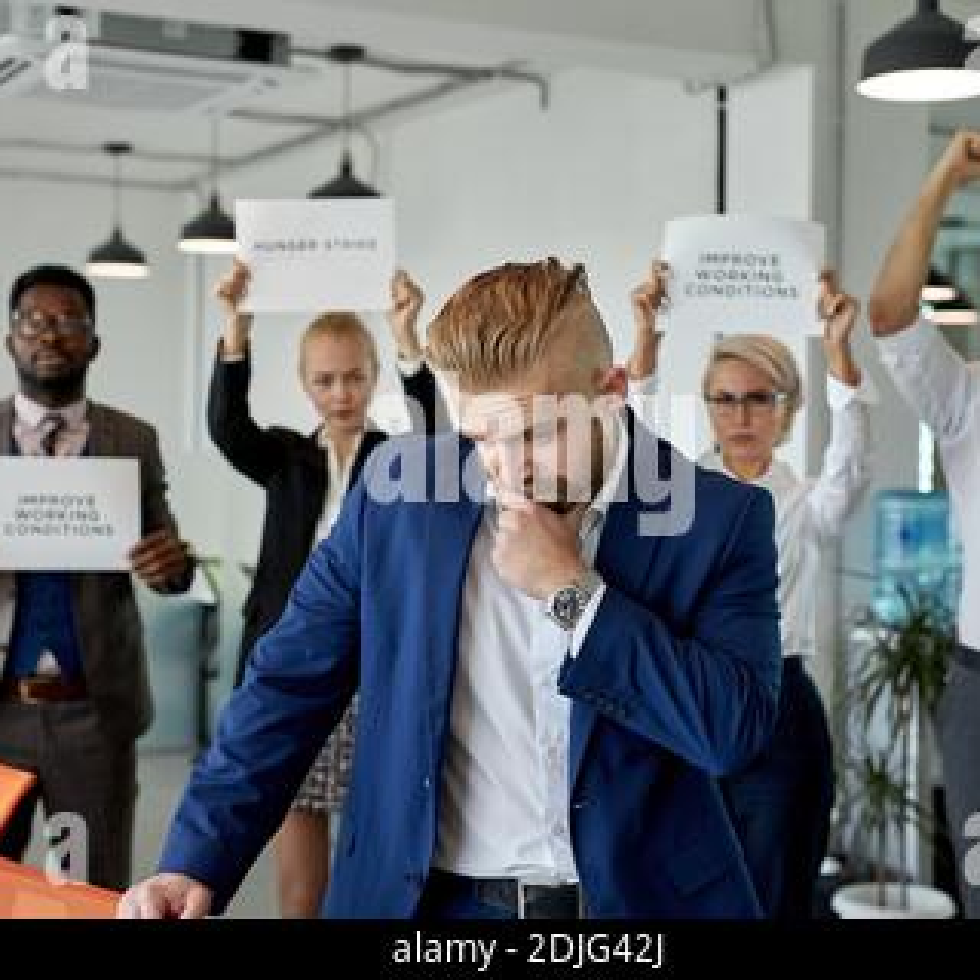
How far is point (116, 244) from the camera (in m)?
3.415
